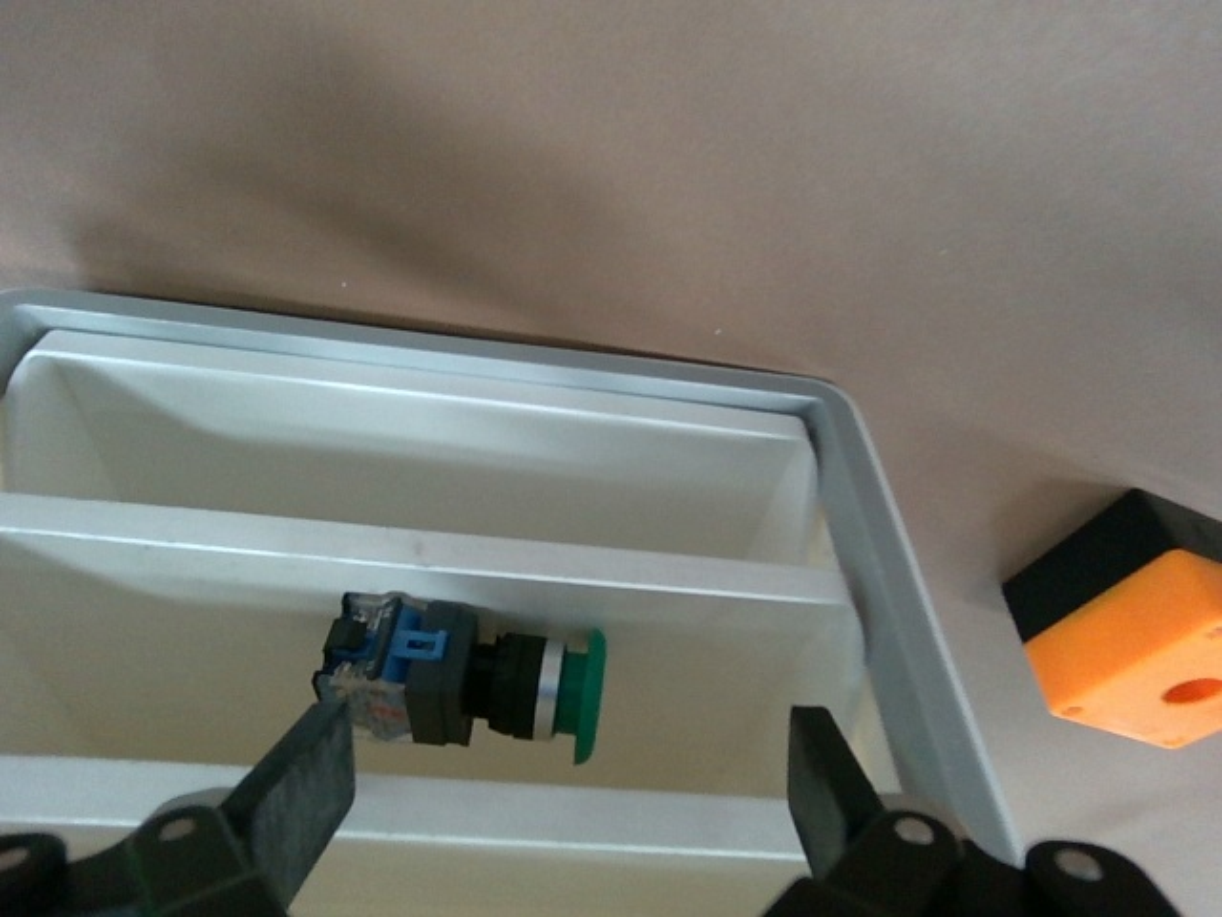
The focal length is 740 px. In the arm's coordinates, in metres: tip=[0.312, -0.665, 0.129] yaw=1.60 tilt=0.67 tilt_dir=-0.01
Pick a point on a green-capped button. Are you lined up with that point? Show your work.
Green-capped button: pixel (575, 692)
Spot straight below the gripper: (570, 746)
Gap right in the image ≈ -0.003 m
Gap up in the image ≈ -0.028 m (measured in the arm's xy plane; from this camera angle, the point appears above the landing spot)
Image right, in the arm's axes = (cos(yaw), sin(yaw)) = (cos(1.60), sin(1.60)) = (-0.029, 1.000)
Image up, in the arm's axes = (-sin(yaw), cos(yaw)) = (-1.000, -0.029)
Move = gap right * image right + gap up * image up = -0.003 * (-0.029, 1.000) + (-0.028) * (-1.000, -0.029) = (0.028, -0.002) m
Target = tip + move = (0.312, -0.665) + (0.028, -0.002) = (0.340, -0.667) m
Length of the move = sqrt(0.028^2 + (-0.002)^2) = 0.028 m
Lined up (within 0.02 m)? 0.028 >= 0.02, so no
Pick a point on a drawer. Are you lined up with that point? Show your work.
Drawer: pixel (869, 556)
Spot straight below the gripper: (570, 746)
Gap right in the image ≈ 0.082 m
Gap up in the image ≈ -0.009 m (measured in the arm's xy plane; from this camera angle, the point appears above the landing spot)
Image right, in the arm's axes = (cos(yaw), sin(yaw)) = (cos(1.60), sin(1.60)) = (-0.029, 1.000)
Image up, in the arm's axes = (-sin(yaw), cos(yaw)) = (-1.000, -0.029)
Move = gap right * image right + gap up * image up = 0.082 * (-0.029, 1.000) + (-0.009) * (-1.000, -0.029) = (0.007, 0.082) m
Target = tip + move = (0.312, -0.665) + (0.007, 0.082) = (0.319, -0.583) m
Length of the move = sqrt(0.007^2 + 0.082^2) = 0.082 m
Lined up (within 0.02 m)? 0.082 >= 0.02, so no
